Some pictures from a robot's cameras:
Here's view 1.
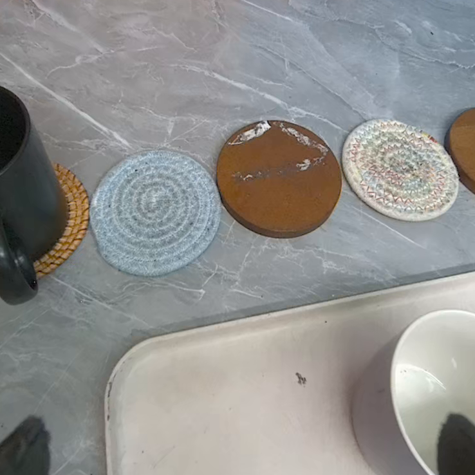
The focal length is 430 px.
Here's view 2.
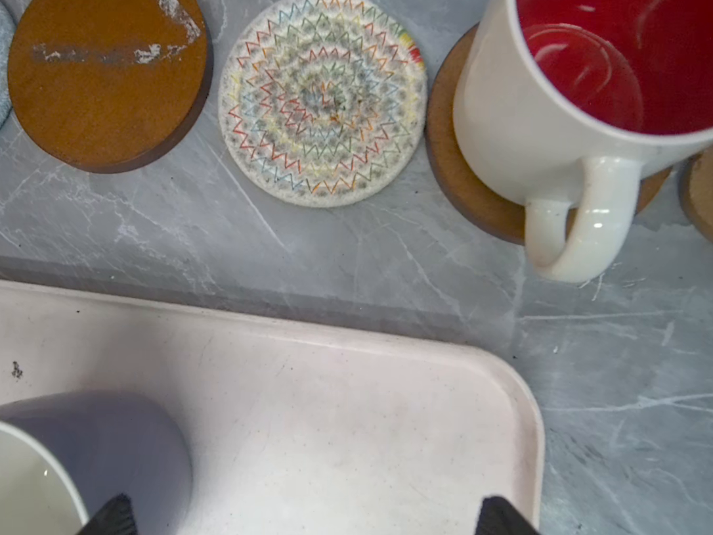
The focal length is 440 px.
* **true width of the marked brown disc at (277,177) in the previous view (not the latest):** 109 millimeters.
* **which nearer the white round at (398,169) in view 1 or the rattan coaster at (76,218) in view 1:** The rattan coaster.
